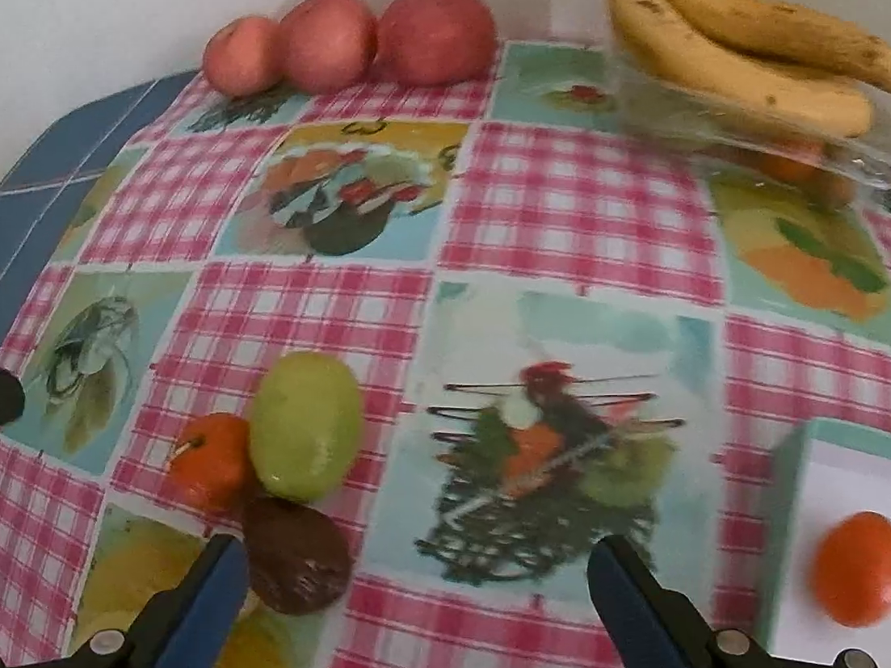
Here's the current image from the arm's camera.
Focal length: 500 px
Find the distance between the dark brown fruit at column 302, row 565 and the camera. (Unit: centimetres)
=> 13.7 centimetres
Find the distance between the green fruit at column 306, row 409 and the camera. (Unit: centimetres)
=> 15.1 centimetres
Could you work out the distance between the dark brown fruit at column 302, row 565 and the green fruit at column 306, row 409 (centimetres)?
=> 4.8 centimetres
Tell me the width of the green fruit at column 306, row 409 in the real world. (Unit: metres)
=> 0.036 metres
